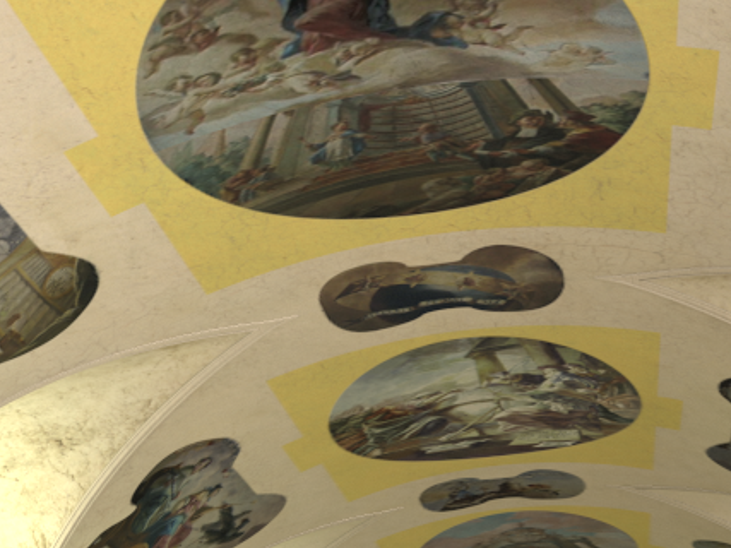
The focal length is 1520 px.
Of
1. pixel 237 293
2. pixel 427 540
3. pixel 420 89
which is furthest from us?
pixel 427 540

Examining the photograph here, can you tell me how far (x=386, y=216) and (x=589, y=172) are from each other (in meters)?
1.90

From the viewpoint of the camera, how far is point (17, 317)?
42.5ft

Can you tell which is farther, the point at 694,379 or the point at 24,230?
the point at 694,379

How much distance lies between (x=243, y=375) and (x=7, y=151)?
571cm

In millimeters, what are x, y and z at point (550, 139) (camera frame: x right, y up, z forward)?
(1481, 1077, 12404)

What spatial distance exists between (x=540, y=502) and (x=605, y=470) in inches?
84.6

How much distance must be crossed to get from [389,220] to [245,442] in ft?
16.6

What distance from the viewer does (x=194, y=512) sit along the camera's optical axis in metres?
18.8

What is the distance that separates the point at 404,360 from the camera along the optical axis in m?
17.1

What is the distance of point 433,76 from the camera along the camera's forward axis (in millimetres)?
11519

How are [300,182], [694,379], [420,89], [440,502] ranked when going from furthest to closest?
1. [440,502]
2. [694,379]
3. [300,182]
4. [420,89]

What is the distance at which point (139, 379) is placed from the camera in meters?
15.6

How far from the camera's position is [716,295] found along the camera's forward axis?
14940 mm

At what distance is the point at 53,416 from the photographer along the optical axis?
15825mm

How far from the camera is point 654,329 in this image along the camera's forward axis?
1601cm

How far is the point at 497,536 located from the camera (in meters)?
25.1

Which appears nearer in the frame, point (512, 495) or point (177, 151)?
point (177, 151)

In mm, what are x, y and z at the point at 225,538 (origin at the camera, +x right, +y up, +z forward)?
(-1881, -3547, 20151)

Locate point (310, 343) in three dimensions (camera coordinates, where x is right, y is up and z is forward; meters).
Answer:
(-0.58, -0.73, 16.02)

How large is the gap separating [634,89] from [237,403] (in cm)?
687

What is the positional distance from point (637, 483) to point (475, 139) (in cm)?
1055

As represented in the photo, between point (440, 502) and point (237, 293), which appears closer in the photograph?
point (237, 293)
